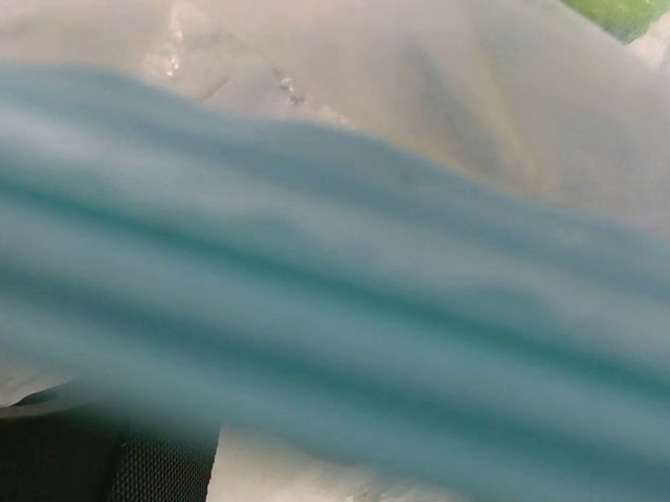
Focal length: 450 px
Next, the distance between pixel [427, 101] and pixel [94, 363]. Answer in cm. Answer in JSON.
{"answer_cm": 14.8}
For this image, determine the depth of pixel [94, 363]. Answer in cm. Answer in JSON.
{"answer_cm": 14.8}
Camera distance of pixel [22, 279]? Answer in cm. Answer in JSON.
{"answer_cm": 13.7}
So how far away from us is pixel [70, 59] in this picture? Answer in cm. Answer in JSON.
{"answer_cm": 12.7}
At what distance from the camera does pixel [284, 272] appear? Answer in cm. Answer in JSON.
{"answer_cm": 16.5}
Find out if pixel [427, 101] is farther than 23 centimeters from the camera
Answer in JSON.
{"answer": false}
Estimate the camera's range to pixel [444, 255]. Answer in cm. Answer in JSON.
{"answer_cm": 18.9}
